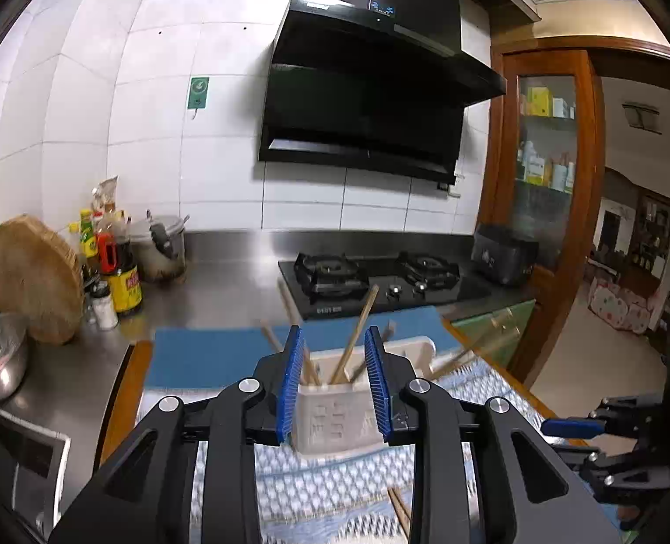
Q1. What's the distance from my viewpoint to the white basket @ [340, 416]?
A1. Close to 27.8cm.

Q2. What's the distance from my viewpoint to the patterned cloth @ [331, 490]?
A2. Close to 26.0cm.

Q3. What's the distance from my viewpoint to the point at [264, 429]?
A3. Close to 6.4cm.

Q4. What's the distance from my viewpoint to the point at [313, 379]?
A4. Close to 30.8cm.

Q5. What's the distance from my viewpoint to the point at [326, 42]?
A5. Close to 62.5cm.

